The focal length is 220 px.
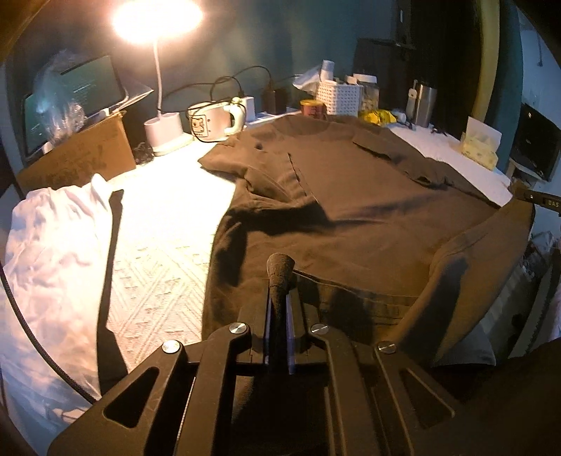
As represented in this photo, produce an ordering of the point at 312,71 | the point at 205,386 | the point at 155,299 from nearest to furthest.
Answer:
the point at 205,386 → the point at 155,299 → the point at 312,71

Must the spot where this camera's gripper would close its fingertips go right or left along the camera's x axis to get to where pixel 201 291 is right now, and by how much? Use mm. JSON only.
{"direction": "left", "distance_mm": 70}

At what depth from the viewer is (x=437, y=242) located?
212mm

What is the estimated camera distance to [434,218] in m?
0.241

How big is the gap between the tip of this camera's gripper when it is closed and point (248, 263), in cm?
7.5

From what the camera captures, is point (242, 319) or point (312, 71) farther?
point (312, 71)

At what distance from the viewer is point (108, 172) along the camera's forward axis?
1.048ft

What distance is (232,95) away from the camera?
17.32 inches

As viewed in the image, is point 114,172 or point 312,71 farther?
point 312,71

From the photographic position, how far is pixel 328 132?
423 mm

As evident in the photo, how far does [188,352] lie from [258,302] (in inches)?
1.58

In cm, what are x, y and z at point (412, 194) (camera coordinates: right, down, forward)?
(20.1, -5.8, 27.5)

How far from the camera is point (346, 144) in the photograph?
0.397 metres

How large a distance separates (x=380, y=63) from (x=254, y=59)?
53.7cm

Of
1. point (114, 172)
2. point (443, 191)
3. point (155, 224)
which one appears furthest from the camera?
point (114, 172)

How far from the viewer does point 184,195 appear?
28.9 cm

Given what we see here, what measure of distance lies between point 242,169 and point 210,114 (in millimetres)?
226

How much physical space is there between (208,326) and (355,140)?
41.1 cm

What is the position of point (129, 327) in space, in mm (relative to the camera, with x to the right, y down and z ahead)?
(-138, 88, 152)

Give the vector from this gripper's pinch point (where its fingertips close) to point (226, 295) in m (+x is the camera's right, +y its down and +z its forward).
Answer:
(-0.043, 0.017, 0.041)

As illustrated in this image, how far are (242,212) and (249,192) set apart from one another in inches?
1.90

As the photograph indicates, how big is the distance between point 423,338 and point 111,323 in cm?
27.2

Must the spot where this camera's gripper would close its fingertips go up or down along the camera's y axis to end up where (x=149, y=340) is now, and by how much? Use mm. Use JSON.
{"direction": "down", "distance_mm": 59}

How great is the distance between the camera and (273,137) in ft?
1.330

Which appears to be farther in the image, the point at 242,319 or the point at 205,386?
the point at 242,319

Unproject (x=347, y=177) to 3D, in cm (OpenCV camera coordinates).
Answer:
(10.6, -8.4, 30.8)

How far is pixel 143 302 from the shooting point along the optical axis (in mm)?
172
